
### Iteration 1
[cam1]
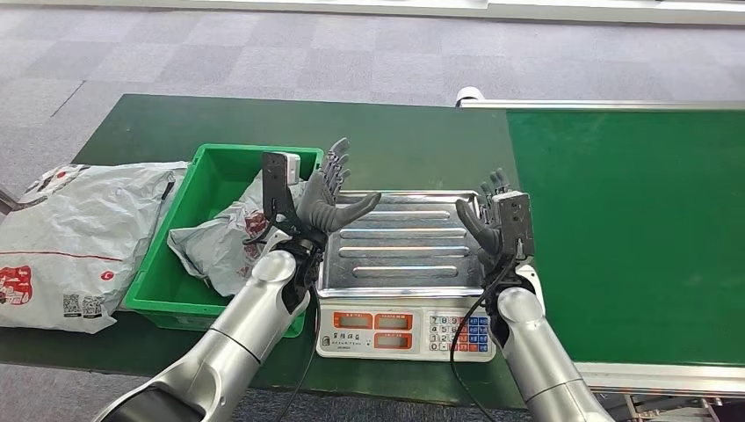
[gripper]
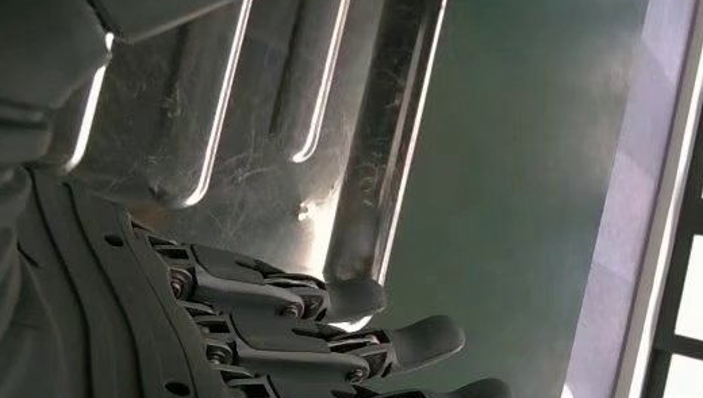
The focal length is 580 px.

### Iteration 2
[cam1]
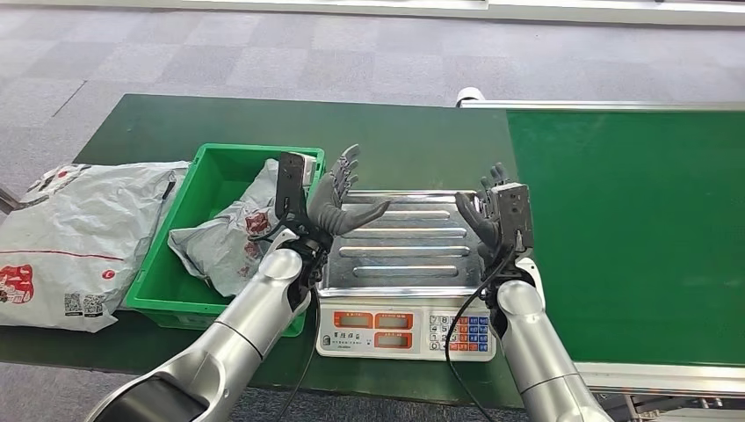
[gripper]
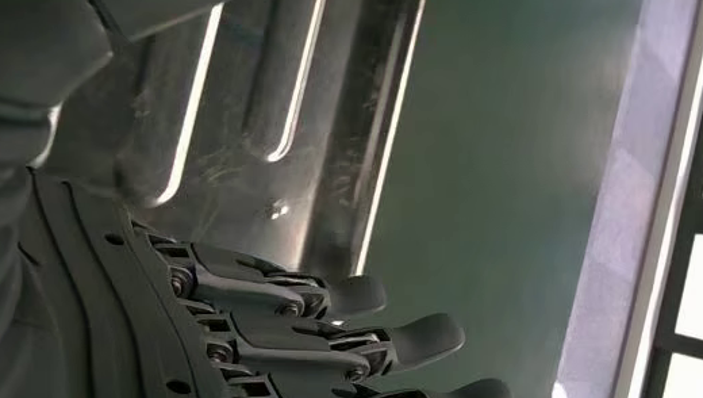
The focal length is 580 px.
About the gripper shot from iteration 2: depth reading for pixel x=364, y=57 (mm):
274
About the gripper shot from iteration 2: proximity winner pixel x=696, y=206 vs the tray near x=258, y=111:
tray near x=258, y=111
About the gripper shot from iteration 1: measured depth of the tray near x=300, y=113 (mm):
255
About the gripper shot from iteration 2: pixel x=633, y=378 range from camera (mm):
2369
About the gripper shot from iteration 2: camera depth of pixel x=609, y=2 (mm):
588
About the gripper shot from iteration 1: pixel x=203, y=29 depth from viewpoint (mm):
228
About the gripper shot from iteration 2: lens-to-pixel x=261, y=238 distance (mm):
258
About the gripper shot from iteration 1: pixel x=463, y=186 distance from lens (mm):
458
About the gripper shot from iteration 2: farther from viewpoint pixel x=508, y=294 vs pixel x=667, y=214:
pixel x=667, y=214
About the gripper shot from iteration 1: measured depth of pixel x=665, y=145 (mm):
2484
